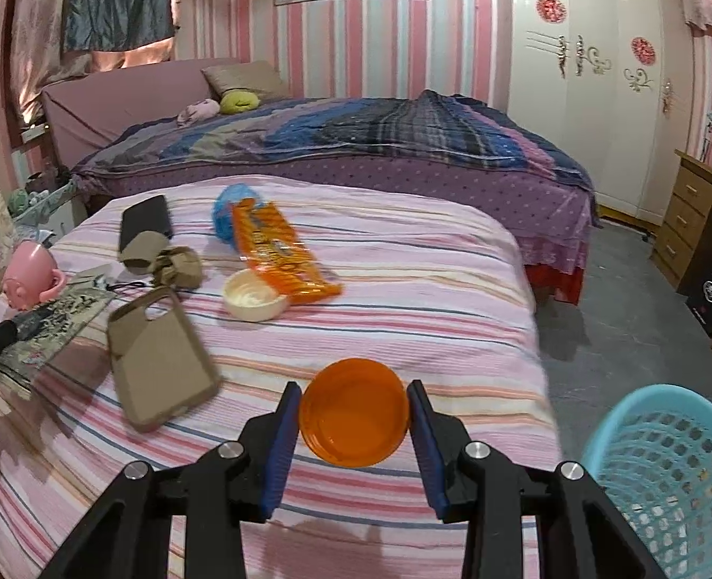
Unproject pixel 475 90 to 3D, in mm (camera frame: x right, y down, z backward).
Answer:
(978, -1641, -2199)

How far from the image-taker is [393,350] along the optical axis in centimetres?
22.0

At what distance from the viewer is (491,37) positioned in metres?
1.881

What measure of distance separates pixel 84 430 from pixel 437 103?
2.272 m

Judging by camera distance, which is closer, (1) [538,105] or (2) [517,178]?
(2) [517,178]

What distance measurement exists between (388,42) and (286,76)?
96.2 cm

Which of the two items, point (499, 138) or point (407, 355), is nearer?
point (407, 355)

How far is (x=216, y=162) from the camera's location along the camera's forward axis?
3.007 ft

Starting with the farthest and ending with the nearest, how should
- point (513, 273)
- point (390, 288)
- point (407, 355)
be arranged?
point (513, 273) → point (390, 288) → point (407, 355)

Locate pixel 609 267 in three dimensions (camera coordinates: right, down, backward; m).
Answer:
(1.305, -0.127, -1.312)

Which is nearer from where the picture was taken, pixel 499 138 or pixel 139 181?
pixel 499 138

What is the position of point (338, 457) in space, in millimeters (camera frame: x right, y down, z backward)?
(-6, 61, -107)

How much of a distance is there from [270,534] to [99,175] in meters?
1.548

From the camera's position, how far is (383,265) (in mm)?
305

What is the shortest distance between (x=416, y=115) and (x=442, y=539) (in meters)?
1.309

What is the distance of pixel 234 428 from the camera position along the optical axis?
0.176 meters

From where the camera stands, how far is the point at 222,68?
6.809 ft

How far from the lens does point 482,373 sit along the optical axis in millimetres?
202

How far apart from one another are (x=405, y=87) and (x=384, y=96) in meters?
0.195

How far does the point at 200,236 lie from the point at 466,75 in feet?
8.793

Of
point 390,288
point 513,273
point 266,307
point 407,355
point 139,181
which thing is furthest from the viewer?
point 139,181

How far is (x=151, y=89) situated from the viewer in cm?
152.5

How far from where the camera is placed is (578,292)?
820mm
